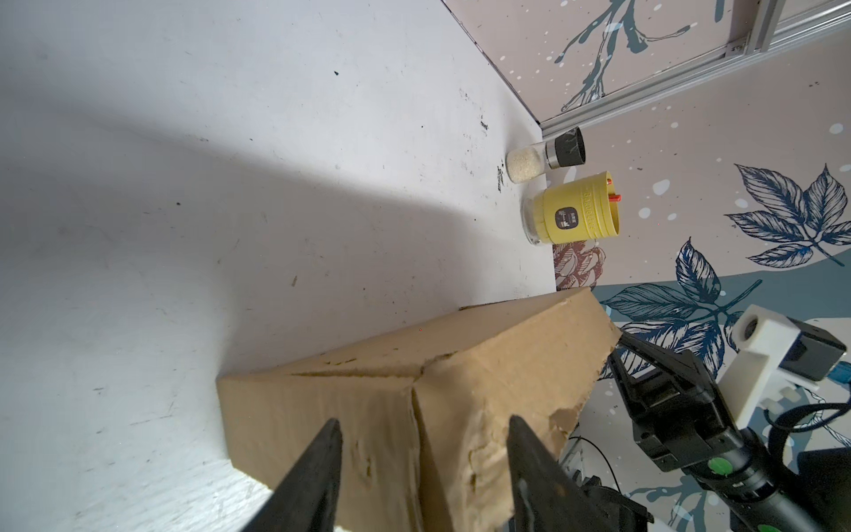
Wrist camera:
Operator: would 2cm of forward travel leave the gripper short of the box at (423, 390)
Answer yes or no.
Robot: no
